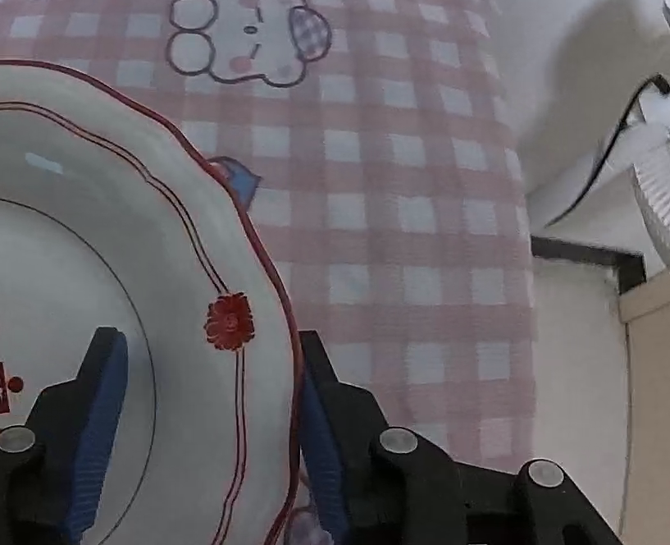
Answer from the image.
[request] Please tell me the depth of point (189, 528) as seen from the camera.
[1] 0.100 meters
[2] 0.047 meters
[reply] [1] 0.100 meters
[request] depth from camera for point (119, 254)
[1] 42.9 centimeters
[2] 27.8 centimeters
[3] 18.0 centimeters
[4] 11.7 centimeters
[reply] [4] 11.7 centimeters
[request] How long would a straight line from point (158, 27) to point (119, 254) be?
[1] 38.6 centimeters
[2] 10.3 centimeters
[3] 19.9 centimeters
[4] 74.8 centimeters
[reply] [2] 10.3 centimeters
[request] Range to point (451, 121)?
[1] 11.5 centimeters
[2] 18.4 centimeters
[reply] [2] 18.4 centimeters
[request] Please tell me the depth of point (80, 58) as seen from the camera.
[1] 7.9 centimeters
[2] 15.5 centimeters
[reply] [2] 15.5 centimeters
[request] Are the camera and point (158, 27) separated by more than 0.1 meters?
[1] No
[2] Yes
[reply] [2] Yes
